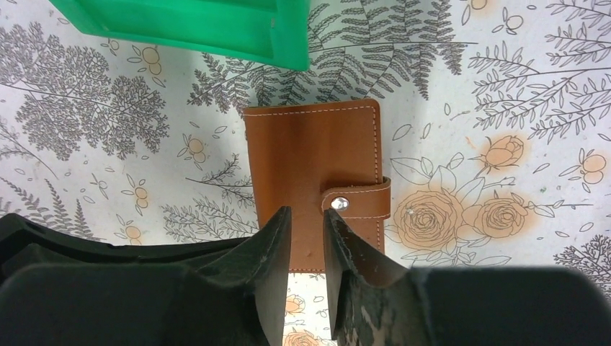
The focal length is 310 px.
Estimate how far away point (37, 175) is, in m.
0.24
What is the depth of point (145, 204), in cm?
22.6
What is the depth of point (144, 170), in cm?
21.6
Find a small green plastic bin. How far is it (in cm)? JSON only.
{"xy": [253, 30], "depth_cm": 13.2}
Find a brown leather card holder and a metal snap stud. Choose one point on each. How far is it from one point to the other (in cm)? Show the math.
Brown leather card holder: at (315, 153), depth ≈ 17.0 cm
Metal snap stud: at (342, 202), depth ≈ 17.0 cm
Gap in the image plane ≈ 3.1 cm
Depth gap = 17.0 - 17.0 = 0.0 cm
Total distance = √(gap in the image plane² + depth gap²) = √(3.1² + 0.0²) = 3.1 cm
